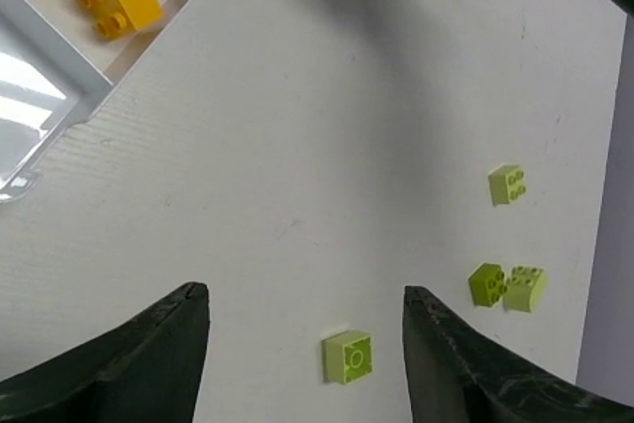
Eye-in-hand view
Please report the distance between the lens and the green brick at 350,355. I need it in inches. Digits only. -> 16.9
